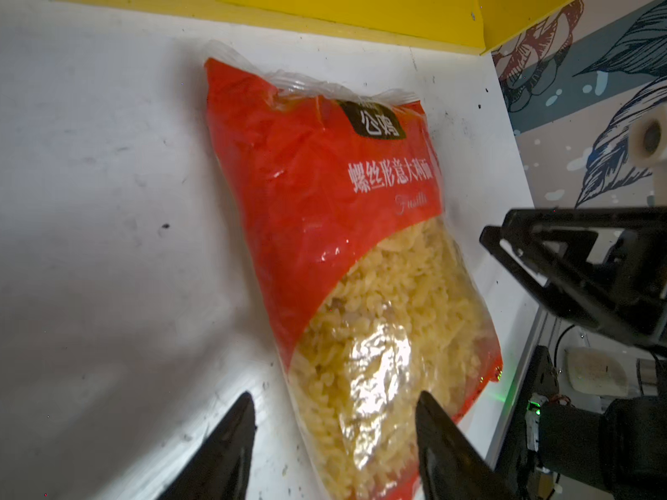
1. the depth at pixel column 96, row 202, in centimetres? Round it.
Somewhere near 10 centimetres.
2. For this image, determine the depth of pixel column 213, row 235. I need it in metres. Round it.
I'd estimate 0.13 metres.
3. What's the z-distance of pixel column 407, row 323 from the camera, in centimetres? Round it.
About 14 centimetres from the camera.
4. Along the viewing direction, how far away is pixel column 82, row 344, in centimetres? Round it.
10 centimetres, roughly.
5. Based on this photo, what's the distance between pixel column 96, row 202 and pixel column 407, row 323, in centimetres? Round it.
About 14 centimetres, straight-line.
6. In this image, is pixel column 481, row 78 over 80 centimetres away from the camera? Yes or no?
No
